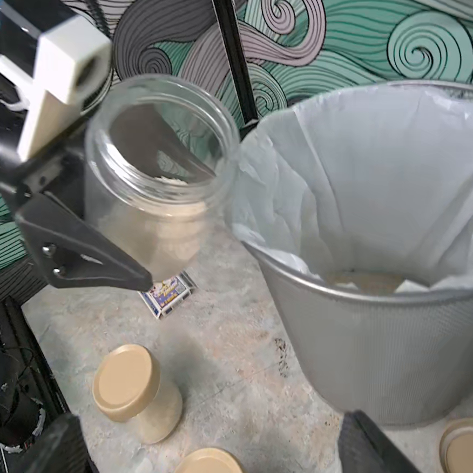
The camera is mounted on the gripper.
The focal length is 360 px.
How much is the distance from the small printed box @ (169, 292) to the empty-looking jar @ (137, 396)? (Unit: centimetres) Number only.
23.3

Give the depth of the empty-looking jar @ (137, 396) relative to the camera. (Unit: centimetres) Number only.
42.2

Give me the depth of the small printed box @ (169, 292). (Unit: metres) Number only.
0.642

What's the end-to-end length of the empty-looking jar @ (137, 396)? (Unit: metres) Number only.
0.125

